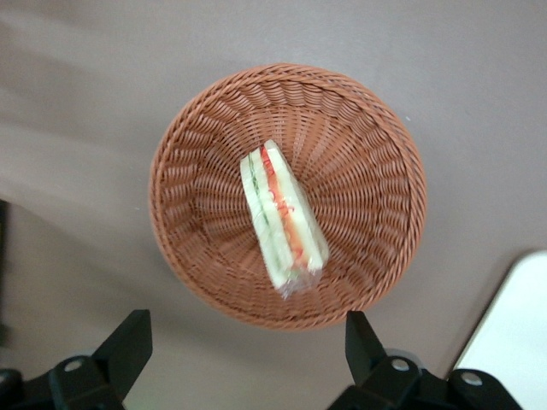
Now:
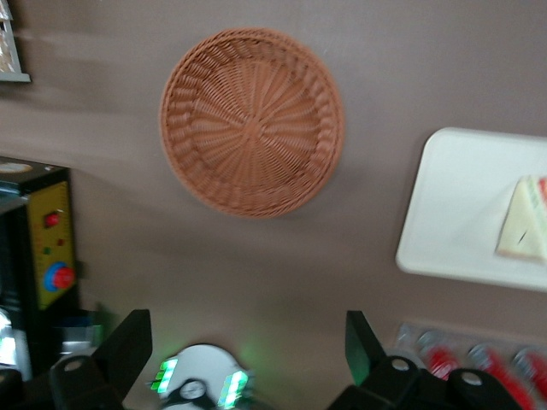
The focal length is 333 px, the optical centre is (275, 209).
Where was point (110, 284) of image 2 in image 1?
[42, 360]
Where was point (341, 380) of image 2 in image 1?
out of view
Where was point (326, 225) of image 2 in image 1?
hidden
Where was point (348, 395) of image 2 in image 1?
on the gripper
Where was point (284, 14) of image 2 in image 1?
[362, 56]
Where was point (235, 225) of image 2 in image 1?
[231, 318]
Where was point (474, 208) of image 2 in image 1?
out of view
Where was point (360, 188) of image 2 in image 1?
[412, 303]
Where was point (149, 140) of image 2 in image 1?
[132, 187]
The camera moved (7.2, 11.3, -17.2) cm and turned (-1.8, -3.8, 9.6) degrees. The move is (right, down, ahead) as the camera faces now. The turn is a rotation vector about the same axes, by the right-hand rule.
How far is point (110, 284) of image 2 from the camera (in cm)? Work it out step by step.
Same point in image 1: (42, 360)
Lens distortion: small
Without the rotation = (42, 360) rotated by (1.8, 3.8, -9.6) degrees = (102, 375)
Shift in y = 375 - 284 = 91 px
Pixels from centre = 375 - 209 = 166 px
Depth = (focal length × move down - pixels from centre × move ahead) / shift = (333 × 11.3 - 166 × (-17.2)) / 91 = (3762.9 - (-2855.2)) / 91 = 6618.1 / 91 = 72.7 cm
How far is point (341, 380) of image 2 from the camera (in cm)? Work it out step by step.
Same point in image 1: out of view, so can't triangulate
Estimated depth ≈ 74.9 cm
